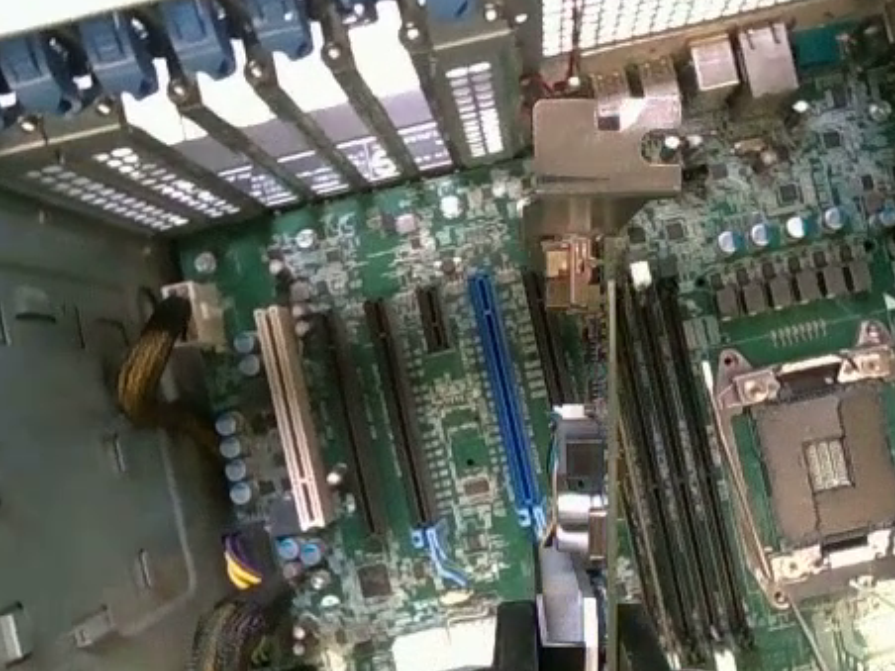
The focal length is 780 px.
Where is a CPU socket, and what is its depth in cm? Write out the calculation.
Position in the image: (806, 426)
Edges: (805, 361), (852, 582)
Apparent size = sqrt((852 - 805)**2 + (582 - 361)**2) = 226 px
Real size ~ 8.6 cm
Depth = focal length * real size / apparent size = 780 * 8.6 / 226 = 29.7 cm
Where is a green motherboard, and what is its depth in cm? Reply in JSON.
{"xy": [777, 258], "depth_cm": 30.0}
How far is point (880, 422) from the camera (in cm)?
29.8
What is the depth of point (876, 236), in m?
0.30
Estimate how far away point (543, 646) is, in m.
0.13
